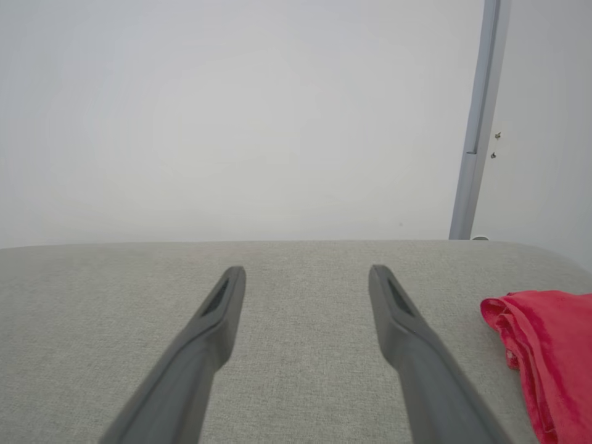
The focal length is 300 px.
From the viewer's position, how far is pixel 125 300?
33.6 cm

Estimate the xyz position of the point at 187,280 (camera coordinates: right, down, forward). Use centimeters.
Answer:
(-12.7, 6.8, 35.8)

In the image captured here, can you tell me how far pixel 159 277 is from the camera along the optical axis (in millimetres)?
370

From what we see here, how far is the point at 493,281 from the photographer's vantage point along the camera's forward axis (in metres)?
0.307

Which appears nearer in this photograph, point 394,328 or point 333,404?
point 394,328

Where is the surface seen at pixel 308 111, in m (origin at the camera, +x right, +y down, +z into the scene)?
(0.020, -0.188, 0.520)

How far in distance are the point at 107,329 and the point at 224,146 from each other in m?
0.345

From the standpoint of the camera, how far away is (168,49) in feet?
1.566

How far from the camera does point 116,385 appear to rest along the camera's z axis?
24.4cm

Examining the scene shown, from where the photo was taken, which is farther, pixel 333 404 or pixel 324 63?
pixel 324 63

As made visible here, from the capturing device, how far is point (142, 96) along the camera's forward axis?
0.505 meters

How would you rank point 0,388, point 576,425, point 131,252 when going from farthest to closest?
1. point 131,252
2. point 0,388
3. point 576,425

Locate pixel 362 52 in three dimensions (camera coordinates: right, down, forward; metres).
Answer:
(0.107, -0.275, 0.491)

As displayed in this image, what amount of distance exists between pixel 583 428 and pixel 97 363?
0.357 metres

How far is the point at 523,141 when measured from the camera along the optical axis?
21.03 inches

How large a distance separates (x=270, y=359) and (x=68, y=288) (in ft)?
0.946

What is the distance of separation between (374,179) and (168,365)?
54.5 cm

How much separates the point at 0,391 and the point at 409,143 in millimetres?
613

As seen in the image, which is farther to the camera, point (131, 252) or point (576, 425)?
point (131, 252)

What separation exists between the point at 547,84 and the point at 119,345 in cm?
69.9

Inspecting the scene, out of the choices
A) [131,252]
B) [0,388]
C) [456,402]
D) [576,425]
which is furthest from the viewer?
[131,252]

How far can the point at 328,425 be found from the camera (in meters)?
0.204

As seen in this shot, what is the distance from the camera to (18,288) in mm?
388
